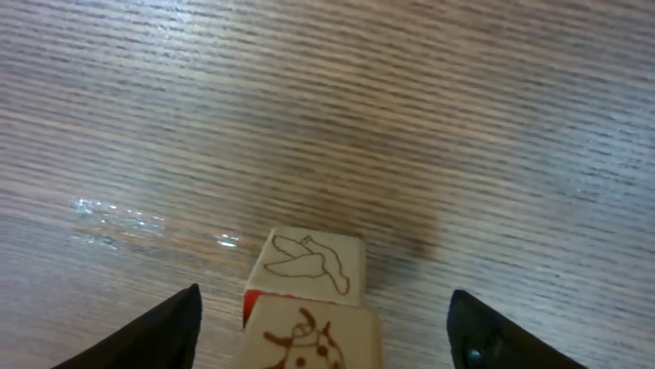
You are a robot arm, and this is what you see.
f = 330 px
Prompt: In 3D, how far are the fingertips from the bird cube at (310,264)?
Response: 1.5 cm

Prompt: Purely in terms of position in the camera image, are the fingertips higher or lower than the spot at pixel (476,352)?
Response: higher

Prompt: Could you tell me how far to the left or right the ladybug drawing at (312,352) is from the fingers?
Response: left: 0.2 cm

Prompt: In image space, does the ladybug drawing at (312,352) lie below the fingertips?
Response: yes

